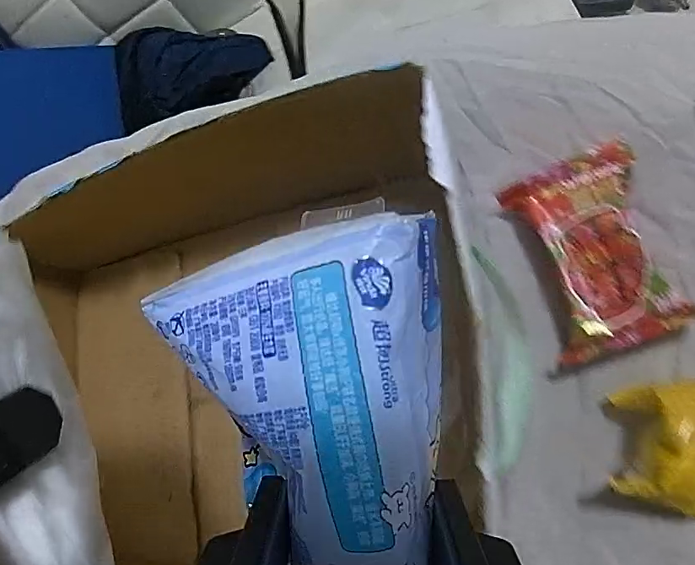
Point to the red packet. x=602, y=259
In this picture, how far from the camera is the point at x=387, y=254? Reply in plain English. It's roughly 9.4 cm from the lens.
Locate the light blue snack bag and estimate the distance from the camera (cm). x=336, y=377, 9.1 cm
Find a yellow packet and give the pixel. x=674, y=445
